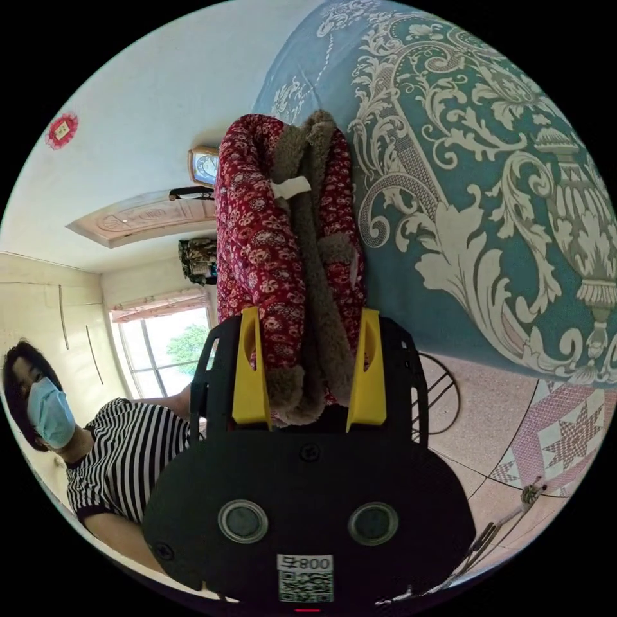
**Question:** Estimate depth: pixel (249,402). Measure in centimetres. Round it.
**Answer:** 6

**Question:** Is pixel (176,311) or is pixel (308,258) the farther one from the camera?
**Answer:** pixel (176,311)

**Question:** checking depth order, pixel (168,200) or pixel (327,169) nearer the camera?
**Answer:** pixel (327,169)

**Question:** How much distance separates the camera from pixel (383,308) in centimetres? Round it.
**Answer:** 15

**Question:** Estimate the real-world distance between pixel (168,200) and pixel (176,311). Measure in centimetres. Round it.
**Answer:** 184

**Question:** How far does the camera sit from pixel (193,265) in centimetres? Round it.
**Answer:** 183

